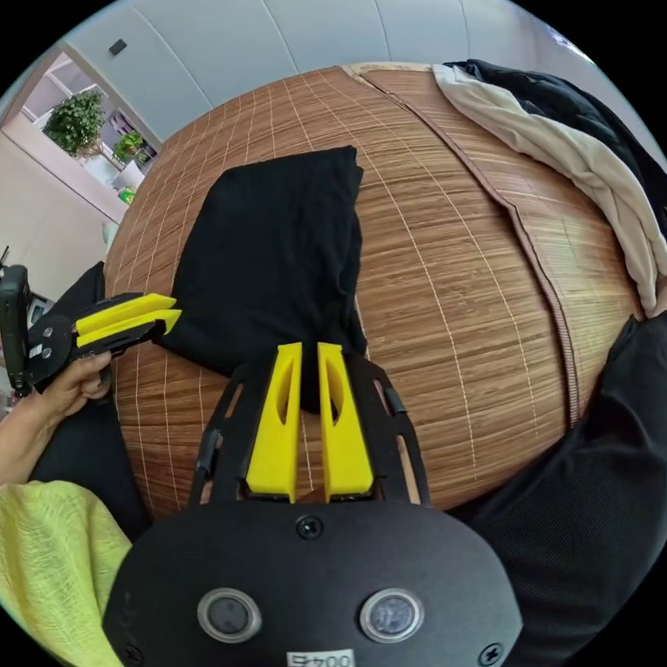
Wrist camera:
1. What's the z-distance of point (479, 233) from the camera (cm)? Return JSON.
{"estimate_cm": 20.1}
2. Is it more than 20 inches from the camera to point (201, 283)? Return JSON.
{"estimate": false}
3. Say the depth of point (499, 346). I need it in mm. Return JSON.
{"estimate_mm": 164}
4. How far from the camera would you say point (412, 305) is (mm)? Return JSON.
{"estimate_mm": 192}
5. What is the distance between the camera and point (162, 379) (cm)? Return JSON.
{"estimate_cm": 22.8}
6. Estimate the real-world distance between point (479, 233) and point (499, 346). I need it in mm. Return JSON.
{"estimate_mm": 123}
